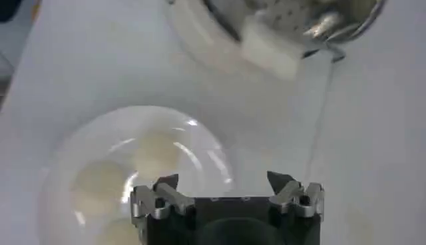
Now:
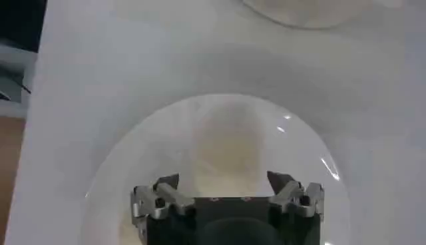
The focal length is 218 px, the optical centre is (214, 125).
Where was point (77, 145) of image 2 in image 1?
[26, 122]
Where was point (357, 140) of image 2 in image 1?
[233, 156]
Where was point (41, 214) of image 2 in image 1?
out of view
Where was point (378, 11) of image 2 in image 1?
[265, 76]
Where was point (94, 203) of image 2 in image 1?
[31, 167]
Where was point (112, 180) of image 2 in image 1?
[51, 152]
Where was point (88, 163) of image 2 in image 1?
[33, 137]
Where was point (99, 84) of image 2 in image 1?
[55, 81]
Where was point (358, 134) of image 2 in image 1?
[235, 152]
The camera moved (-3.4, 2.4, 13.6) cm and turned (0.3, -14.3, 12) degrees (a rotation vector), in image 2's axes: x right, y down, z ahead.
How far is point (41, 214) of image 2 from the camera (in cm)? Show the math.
Match in image 1: out of view, so can't triangulate
Estimated depth ≈ 23.1 cm
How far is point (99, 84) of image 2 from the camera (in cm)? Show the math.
Match in image 1: (55, 81)
Lens distortion: small
Corrected for the turn = (55, 81) rotated by (-0.3, 14.3, -12) degrees = (122, 112)
Disparity in y = 112 - 84 = 28 px
Pixels from centre = 112 - 125 = -13 px
Depth = (focal length * move down - pixels from centre * move ahead) / disparity = (218 * 2.4 - (-13) * 13.6) / 28 = (523.2 - (-176.8)) / 28 = 700 / 28 = 25.0 cm
